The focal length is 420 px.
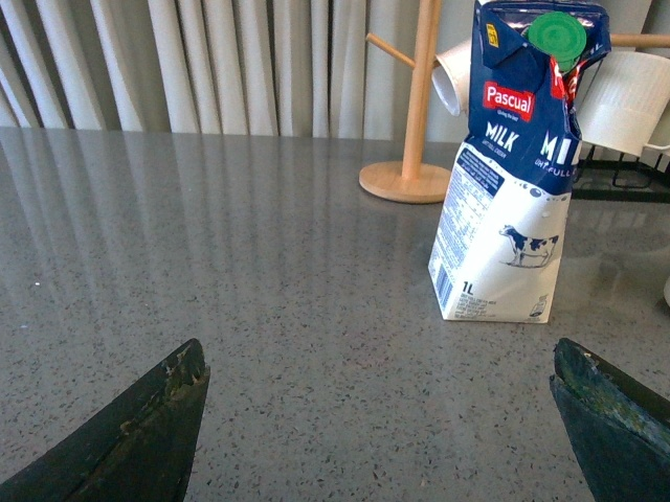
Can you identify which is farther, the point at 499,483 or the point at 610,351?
the point at 610,351

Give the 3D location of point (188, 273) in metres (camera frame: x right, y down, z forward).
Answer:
(-0.119, 0.013, 0.339)

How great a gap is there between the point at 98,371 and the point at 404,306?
203mm

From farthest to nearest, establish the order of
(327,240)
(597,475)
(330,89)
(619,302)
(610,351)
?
(330,89) → (327,240) → (619,302) → (610,351) → (597,475)

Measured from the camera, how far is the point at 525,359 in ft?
0.868

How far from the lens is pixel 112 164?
58.0 centimetres

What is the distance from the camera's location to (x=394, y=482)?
18.9cm

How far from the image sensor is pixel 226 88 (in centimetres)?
69.7

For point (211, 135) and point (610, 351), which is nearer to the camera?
point (610, 351)

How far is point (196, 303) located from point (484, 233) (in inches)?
8.03

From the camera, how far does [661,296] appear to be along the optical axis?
1.110 ft

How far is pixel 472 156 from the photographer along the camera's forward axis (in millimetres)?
284

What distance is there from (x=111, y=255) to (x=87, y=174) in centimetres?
24.9

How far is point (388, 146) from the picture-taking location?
0.712m

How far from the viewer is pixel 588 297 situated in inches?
13.06

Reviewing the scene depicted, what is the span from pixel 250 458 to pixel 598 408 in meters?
0.160

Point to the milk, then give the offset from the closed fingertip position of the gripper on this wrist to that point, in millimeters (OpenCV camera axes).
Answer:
(513, 178), offset (93, -67, 136)

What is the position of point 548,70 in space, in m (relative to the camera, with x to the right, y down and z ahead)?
(0.105, -0.092, 0.204)
